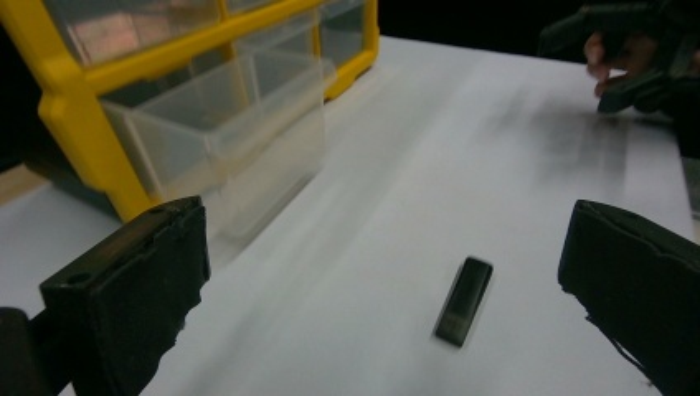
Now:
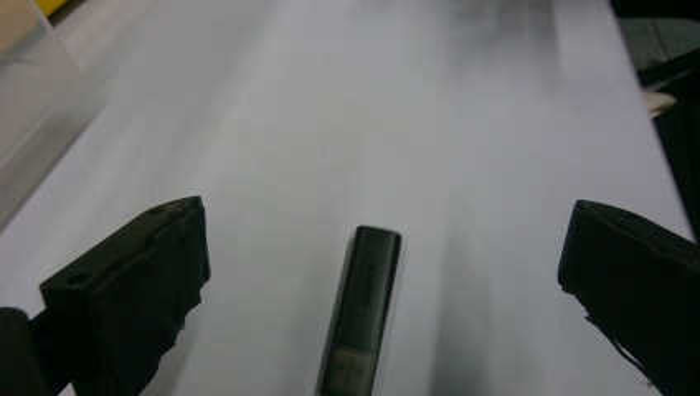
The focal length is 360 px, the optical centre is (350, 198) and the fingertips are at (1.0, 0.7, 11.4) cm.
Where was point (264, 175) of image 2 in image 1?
[412, 222]
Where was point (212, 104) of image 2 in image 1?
[384, 176]
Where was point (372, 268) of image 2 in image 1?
[473, 279]
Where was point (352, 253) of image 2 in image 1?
[460, 272]
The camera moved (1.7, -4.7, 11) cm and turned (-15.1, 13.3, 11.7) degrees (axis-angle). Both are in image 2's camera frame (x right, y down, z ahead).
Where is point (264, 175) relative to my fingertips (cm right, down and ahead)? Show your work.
Match in image 1: (412, 222)
Lens distortion: small
With the camera's turn undone = (412, 222) rotated by (15.1, -13.3, -11.7) degrees = (322, 122)
Disparity in x = 322 - 264 = 58 px
Pixels from centre = 322 - 350 = -28 px
Depth = (focal length × move right - pixels from centre × move ahead) / disparity = (360 × 1.7 - (-28) × 11) / 58 = (612 - (-308)) / 58 = 920 / 58 = 15.9 cm
Right of the camera = (x - centre x) × depth / focal length = (264 - 350) × 15.9 / 360 = -3.8 cm
Down from the camera = (y - centre y) × depth / focal length = (175 - 198) × 15.9 / 360 = -1.0 cm
From the fingertips = (right, down, depth) - fingertips = (-3.8, -1.0, 15.9) - (1.0, 0.7, 11.4) = (-4.8, -1.7, 4.5) cm
Between the fingers? no
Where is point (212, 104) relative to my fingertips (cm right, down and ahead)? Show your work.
Match in image 1: (384, 176)
Lens distortion: small
With the camera's turn undone = (384, 176) rotated by (15.1, -13.3, -11.7) degrees = (284, 78)
Disparity in x = 284 - 212 = 72 px
Pixels from centre = 284 - 350 = -66 px
Depth = (focal length × move right - pixels from centre × move ahead) / disparity = (360 × 1.7 - (-66) × 11) / 72 = (612 - (-726)) / 72 = 1338 / 72 = 18.6 cm
Right of the camera = (x - centre x) × depth / focal length = (212 - 350) × 18.6 / 360 = -7.1 cm
Down from the camera = (y - centre y) × depth / focal length = (104 - 198) × 18.6 / 360 = -4.9 cm
From the fingertips = (right, down, depth) - fingertips = (-7.1, -4.9, 18.6) - (1.0, 0.7, 11.4) = (-8.1, -5.6, 7.2) cm
Between the fingers? no
